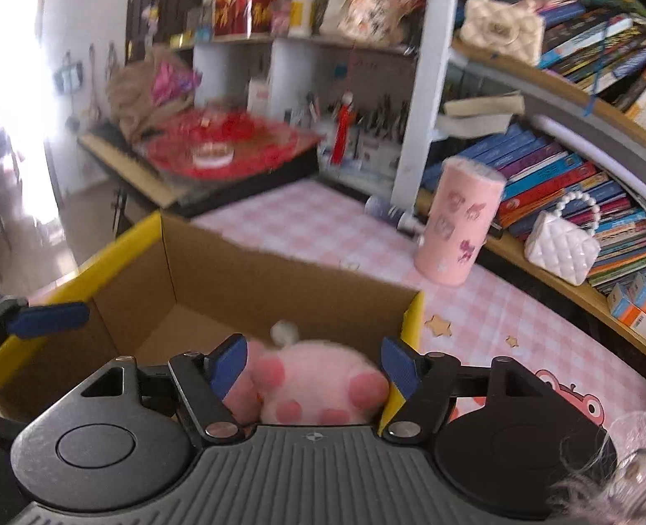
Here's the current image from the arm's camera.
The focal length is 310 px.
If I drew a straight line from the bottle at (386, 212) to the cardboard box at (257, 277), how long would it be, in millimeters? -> 335 mm
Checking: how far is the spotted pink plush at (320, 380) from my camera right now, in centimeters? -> 18.1 cm
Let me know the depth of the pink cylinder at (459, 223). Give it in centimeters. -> 36.6 cm
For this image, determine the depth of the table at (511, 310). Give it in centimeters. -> 39.9 cm
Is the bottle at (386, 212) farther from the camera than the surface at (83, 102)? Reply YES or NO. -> NO
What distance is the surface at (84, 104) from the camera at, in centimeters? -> 157.5 cm
